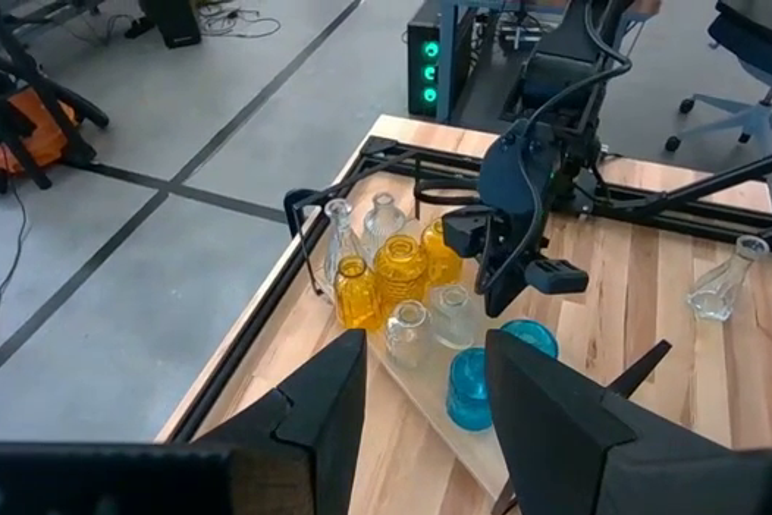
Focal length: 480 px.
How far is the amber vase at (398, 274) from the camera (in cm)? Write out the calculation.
True size ≈ 6.7 cm
Opposite edges: (374, 274), (426, 274)
Apparent size = 426 - 374 = 52 px
Depth = focal length * true size / apparent size = 480 * 6.7 / 52 = 61.8 cm
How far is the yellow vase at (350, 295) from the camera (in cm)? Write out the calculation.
True size ≈ 5.2 cm
Opposite edges: (336, 299), (376, 289)
Apparent size = sqrt((376 - 336)^2 + (299 - 289)^2) = 41 px
Depth = focal length * true size / apparent size = 480 * 5.2 / 41 = 60.9 cm
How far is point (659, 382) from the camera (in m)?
0.63
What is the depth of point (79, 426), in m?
1.51
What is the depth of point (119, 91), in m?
2.91
